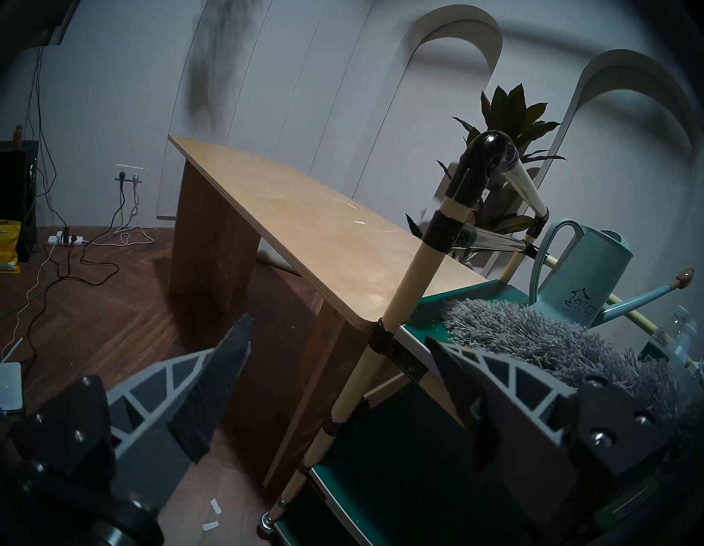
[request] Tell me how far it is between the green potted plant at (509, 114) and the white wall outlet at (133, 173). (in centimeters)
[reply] 213.7 cm
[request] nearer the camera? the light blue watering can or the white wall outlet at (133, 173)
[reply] the light blue watering can
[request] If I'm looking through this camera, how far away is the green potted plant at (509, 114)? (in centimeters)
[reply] 108.8 cm
